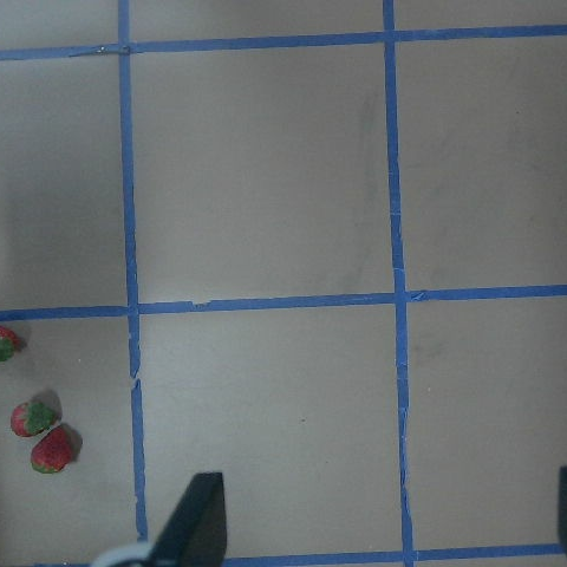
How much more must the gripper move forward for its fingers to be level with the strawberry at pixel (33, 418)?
304 millimeters

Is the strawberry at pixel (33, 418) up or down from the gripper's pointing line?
Down

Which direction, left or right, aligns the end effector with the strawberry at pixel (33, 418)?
Left

